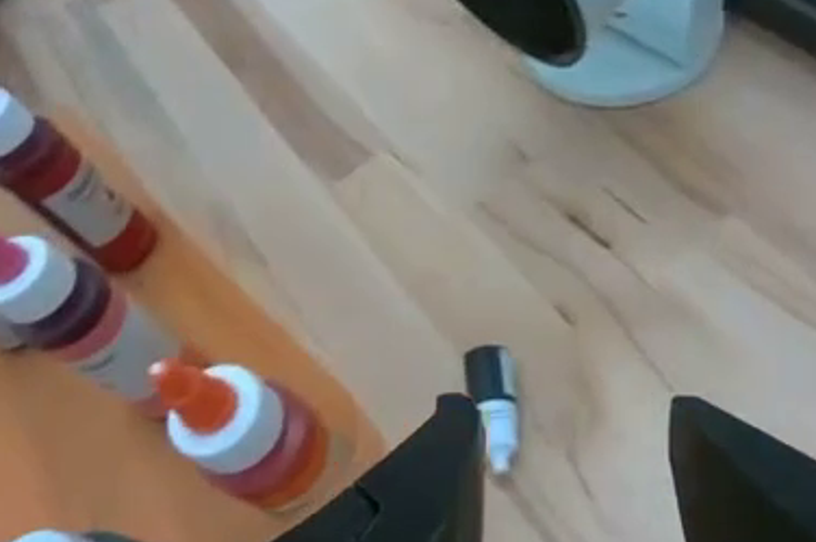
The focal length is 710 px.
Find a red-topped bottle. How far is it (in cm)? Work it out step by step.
Position in the image: (33, 159)
Edges: (5, 185), (57, 133)
Span in the image = √((57 - 5)² + (185 - 133)²) = 74 px
Real span ≈ 3.0 cm
Distance from the camera = focal length × real span / span in the image = 710 × 3.0 / 74 = 28.8 cm
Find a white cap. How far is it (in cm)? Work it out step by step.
Position in the image: (226, 449)
Edges: (195, 460), (263, 381)
Span in the image = √((263 - 195)² + (460 - 381)²) = 104 px
Real span ≈ 2.7 cm
Distance from the camera = focal length × real span / span in the image = 710 × 2.7 / 104 = 18.4 cm
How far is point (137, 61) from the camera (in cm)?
44.6
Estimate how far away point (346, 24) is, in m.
0.426
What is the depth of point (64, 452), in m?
0.307
